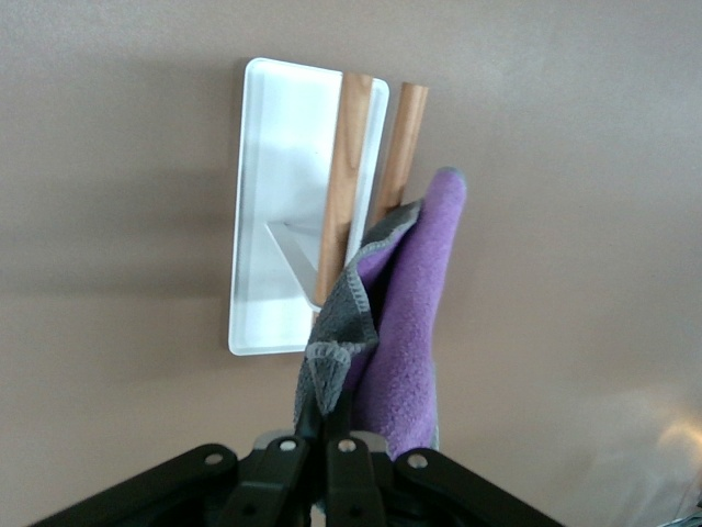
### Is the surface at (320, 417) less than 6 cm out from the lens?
no

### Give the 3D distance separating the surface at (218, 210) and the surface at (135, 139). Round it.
7 cm

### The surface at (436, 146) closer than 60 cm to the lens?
yes

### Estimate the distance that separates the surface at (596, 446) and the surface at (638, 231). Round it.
39 cm

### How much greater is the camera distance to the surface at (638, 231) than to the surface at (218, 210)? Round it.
17 cm

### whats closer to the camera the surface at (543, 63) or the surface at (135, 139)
the surface at (135, 139)

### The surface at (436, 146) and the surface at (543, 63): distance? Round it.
12 cm

